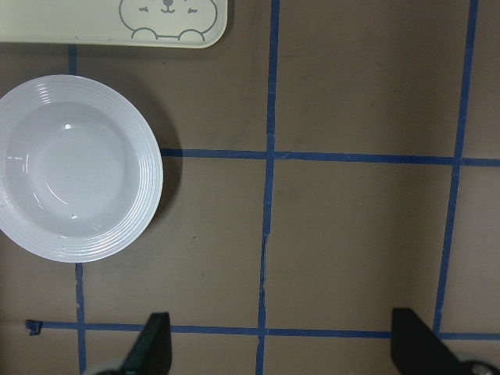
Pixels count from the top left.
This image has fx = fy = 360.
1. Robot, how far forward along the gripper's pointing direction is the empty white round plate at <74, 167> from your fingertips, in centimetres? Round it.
30
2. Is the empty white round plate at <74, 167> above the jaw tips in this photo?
yes
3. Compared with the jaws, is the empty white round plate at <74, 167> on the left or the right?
left
